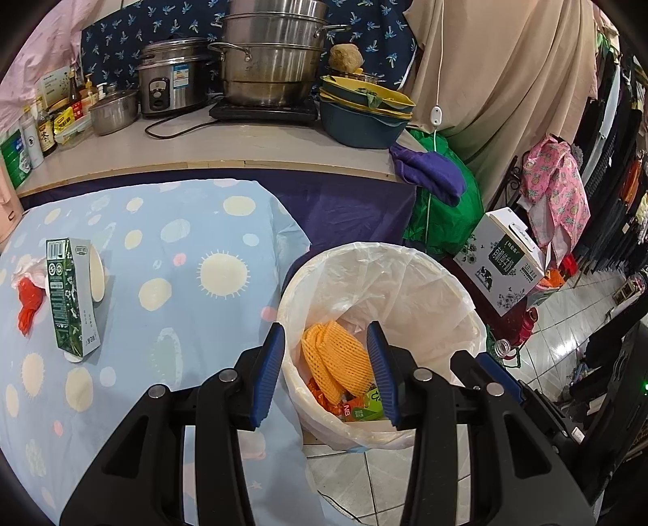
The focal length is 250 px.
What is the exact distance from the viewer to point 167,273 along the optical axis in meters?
0.267

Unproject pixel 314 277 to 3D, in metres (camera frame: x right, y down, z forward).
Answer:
(-0.012, 0.018, 0.297)

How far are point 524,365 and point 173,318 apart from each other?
5.606 ft

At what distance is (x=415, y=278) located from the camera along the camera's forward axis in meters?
0.342

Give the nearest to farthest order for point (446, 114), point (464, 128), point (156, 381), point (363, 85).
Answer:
point (156, 381) → point (363, 85) → point (446, 114) → point (464, 128)

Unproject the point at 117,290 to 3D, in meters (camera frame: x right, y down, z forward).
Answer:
(-0.263, 0.035, 0.233)

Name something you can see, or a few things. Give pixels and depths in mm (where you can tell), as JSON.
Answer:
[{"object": "steel steamer pot", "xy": [271, 65], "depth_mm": 441}, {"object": "rice cooker", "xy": [172, 79], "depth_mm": 467}, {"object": "spotted blue tablecloth", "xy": [195, 239], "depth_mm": 311}, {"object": "orange foam net", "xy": [336, 360]}, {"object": "lined trash bin", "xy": [429, 265], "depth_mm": 325}, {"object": "red scrap", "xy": [28, 302]}]

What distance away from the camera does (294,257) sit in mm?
515

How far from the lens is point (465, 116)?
2.358 ft

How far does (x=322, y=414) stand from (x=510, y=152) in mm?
1123

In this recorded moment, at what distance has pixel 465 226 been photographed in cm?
68.0

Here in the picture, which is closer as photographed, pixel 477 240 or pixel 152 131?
pixel 152 131

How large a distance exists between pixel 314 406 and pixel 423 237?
26.99 inches

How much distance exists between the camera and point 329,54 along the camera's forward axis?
584mm

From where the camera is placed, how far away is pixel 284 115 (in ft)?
1.770

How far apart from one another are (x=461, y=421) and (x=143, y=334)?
29.0 cm

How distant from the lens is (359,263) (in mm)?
336

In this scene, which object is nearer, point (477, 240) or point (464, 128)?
point (477, 240)
